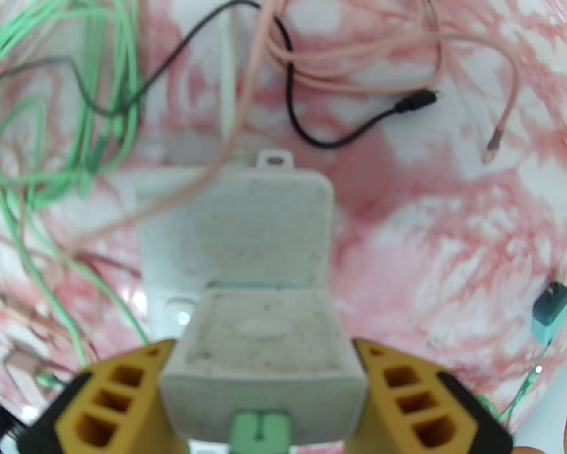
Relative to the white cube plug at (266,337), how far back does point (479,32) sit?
3.9 centimetres.
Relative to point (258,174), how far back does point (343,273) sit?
4.0 centimetres.
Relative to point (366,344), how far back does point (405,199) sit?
5.8 centimetres.
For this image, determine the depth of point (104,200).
14.1 centimetres.
